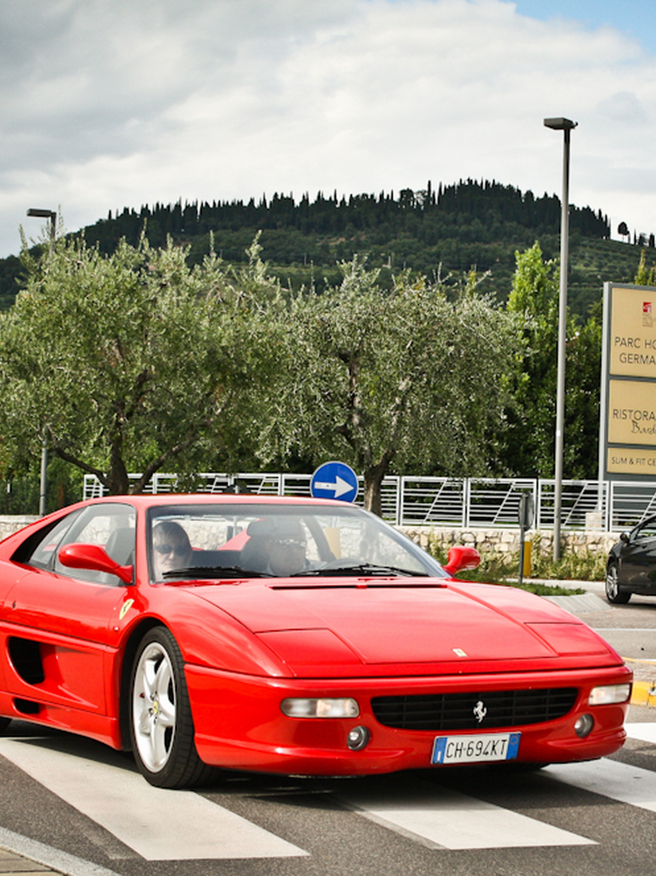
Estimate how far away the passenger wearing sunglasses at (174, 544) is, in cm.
670.3
